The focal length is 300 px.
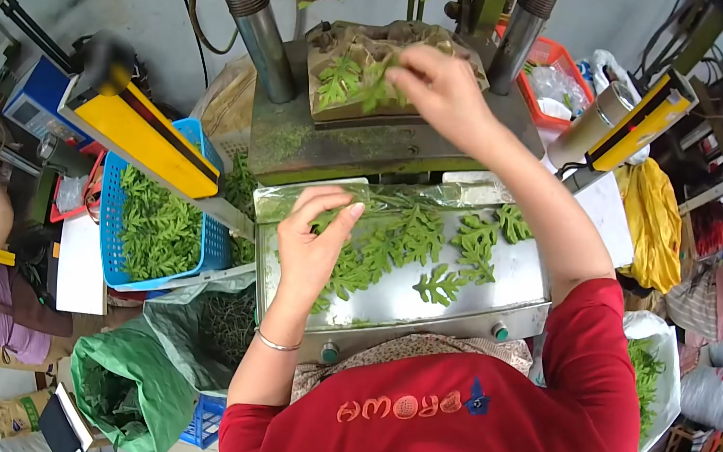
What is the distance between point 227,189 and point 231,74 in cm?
40.0

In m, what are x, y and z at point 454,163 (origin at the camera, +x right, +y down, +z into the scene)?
(0.144, -0.096, 0.433)

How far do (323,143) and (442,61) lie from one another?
239 millimetres

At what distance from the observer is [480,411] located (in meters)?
0.210

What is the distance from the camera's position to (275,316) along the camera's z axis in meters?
0.283

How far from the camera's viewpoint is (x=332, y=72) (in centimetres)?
37.4

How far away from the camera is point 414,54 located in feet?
0.722

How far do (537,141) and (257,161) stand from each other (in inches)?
17.85

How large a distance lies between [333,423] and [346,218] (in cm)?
19.3

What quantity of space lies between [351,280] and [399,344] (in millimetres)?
122

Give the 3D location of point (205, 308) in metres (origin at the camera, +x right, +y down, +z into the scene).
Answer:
(-0.493, 0.257, 0.812)

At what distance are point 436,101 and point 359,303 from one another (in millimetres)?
716

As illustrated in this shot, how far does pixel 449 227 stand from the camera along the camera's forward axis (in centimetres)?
49.4

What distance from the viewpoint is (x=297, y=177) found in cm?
43.0

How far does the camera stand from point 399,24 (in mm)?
406

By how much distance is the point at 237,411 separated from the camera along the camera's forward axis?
10.81 inches

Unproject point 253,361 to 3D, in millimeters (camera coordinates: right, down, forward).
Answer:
(-122, 155, 296)

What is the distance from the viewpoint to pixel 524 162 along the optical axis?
23.0 cm
